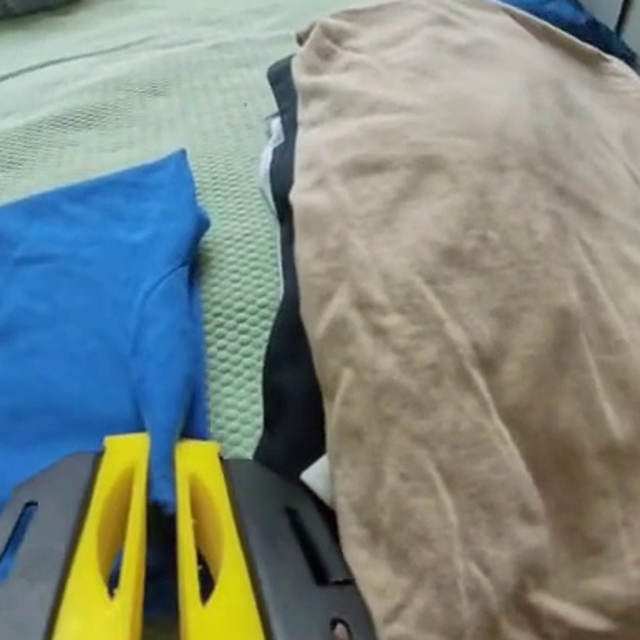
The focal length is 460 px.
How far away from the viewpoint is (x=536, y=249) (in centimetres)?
18.1

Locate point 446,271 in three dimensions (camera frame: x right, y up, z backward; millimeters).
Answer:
(46, 19, -174)

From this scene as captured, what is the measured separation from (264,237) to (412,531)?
0.798 ft

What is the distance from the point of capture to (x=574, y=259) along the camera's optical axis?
18.6 cm

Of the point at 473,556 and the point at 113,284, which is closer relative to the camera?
the point at 473,556

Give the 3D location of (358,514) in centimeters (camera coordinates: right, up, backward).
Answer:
(1.5, -6.2, -14.4)

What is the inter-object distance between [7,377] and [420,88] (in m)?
0.28

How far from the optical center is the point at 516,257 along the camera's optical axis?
17.9cm

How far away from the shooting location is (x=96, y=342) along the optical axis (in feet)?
0.85

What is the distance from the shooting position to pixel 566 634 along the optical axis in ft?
0.49

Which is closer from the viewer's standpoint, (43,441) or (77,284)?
(43,441)

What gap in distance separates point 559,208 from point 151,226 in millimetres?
245

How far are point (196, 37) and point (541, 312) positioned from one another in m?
0.72

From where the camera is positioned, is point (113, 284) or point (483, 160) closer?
point (483, 160)

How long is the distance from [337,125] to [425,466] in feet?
0.56

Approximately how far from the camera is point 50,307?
27.4 cm

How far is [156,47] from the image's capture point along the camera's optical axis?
0.64 meters

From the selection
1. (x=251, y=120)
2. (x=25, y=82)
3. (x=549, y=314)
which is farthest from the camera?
(x=25, y=82)

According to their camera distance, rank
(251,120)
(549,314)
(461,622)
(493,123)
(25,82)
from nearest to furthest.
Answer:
1. (461,622)
2. (549,314)
3. (493,123)
4. (251,120)
5. (25,82)

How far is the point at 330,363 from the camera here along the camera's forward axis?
0.16m

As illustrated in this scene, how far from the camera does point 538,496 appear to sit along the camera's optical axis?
15.8cm

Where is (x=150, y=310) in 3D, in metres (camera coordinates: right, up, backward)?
(-0.097, 0.008, -0.260)

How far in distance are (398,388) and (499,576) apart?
0.07m
